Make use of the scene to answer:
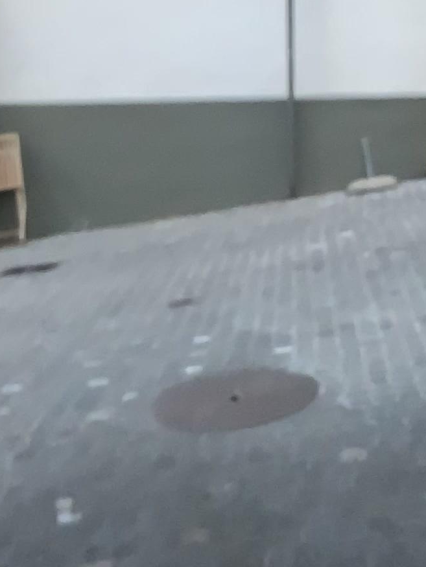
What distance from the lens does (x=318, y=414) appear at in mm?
4096

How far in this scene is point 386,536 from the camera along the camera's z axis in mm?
3054

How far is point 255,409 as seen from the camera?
4.26m

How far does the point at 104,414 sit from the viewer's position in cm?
448
